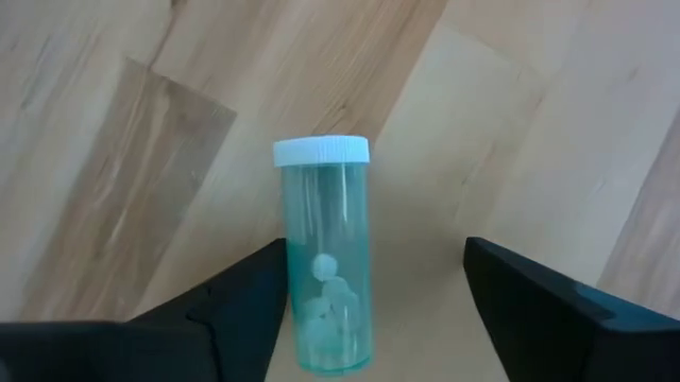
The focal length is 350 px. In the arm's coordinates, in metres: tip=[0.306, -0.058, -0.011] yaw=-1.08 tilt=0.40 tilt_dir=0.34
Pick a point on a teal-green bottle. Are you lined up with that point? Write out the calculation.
Teal-green bottle: at (323, 255)
Spot straight below the gripper: (375, 254)
Offset right in the picture ≈ -0.017 m
Offset up in the picture ≈ 0.002 m
Picture right, in the arm's axes = (cos(yaw), sin(yaw)) = (cos(-1.08), sin(-1.08)) = (0.471, -0.882)
Picture up, in the arm's axes = (-sin(yaw), cos(yaw)) = (0.882, 0.471)
Move = offset right × picture right + offset up × picture up = -0.017 × (0.471, -0.882) + 0.002 × (0.882, 0.471) = (-0.006, 0.016) m
Goal = tip + move = (0.306, -0.058) + (-0.006, 0.016) = (0.300, -0.042) m
Distance to move = √((-0.006)² + 0.016²) = 0.017 m
Lined up (within 0.02 m)? 0.017 < 0.02, so yes
